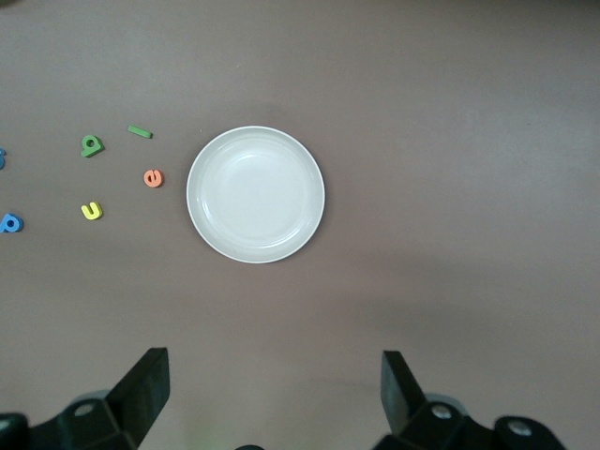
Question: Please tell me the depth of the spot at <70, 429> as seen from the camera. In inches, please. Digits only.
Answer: 3.8

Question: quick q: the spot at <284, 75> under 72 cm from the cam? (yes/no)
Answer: yes

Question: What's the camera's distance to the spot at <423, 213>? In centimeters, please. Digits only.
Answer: 55.6

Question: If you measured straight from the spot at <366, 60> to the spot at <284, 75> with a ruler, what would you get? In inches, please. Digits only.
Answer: 4.6

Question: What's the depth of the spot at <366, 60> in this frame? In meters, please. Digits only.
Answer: 0.510

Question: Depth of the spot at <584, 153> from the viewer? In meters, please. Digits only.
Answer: 0.539

